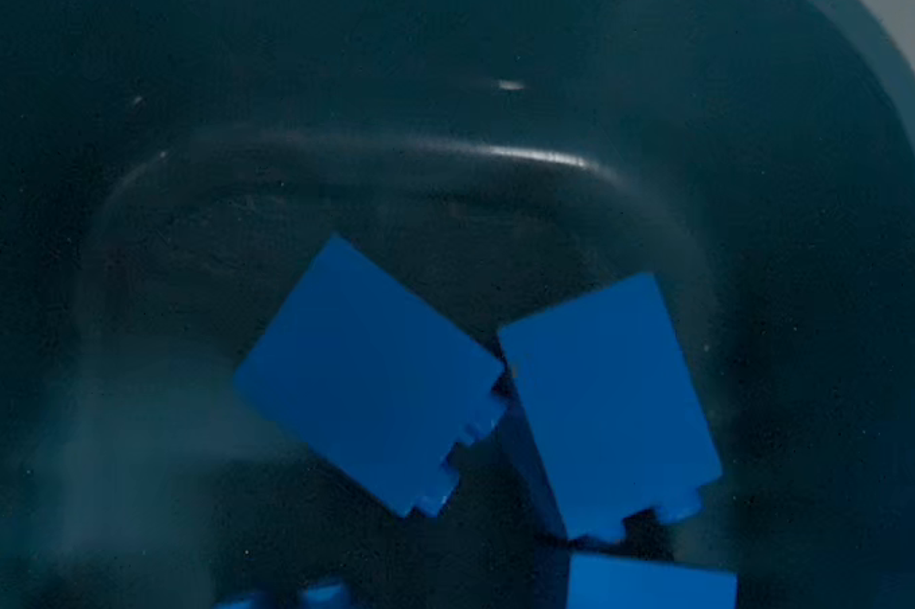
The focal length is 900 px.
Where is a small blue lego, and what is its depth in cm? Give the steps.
Location: (366, 375)
Endpoints: (280, 309), (460, 444)
Span in the image = sqrt((460 - 280)**2 + (444 - 309)**2) = 225 px
Actual span ~ 3.9 cm
Depth = focal length * actual span / span in the image = 900 * 3.9 / 225 = 15.6 cm
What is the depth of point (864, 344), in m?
0.15
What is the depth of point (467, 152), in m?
0.19
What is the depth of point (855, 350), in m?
0.15
